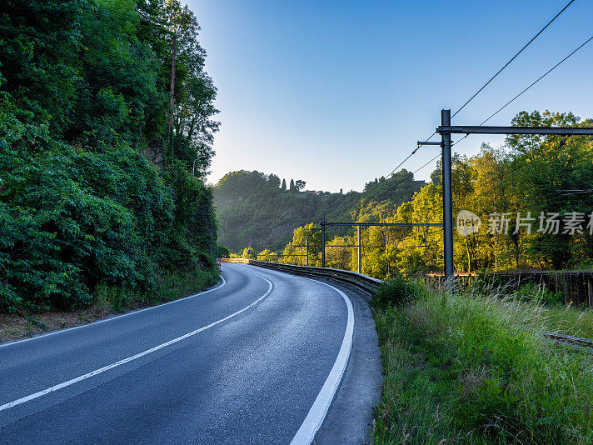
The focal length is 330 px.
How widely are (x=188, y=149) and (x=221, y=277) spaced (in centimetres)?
1229

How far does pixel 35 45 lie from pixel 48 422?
42.3ft

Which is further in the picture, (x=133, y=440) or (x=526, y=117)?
(x=526, y=117)

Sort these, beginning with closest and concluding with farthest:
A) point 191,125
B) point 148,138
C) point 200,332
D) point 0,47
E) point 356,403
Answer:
point 356,403 → point 200,332 → point 0,47 → point 148,138 → point 191,125

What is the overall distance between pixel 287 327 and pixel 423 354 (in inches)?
153

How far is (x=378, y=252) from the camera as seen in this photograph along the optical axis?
64824mm

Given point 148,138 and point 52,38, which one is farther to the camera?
point 148,138

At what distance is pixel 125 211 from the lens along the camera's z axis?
37.0 ft

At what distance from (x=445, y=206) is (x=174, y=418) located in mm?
10673

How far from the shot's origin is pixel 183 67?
27.8 m

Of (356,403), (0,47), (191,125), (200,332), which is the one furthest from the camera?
(191,125)

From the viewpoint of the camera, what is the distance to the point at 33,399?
4.08 meters

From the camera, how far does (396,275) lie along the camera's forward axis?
10.6m

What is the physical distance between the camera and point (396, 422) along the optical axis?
11.1 feet

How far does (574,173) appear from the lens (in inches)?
1233

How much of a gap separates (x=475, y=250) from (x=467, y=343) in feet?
130

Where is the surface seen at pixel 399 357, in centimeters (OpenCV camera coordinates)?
(166, 218, 525)

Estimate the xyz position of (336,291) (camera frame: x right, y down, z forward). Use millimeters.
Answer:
(2062, 3561, 17013)

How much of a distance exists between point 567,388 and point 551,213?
120ft

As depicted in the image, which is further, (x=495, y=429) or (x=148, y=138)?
(x=148, y=138)

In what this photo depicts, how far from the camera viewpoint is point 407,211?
5955 cm

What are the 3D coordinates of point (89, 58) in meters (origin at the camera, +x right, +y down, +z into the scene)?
(-9.91, -7.85, 16.21)

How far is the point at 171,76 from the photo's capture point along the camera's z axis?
26297 millimetres
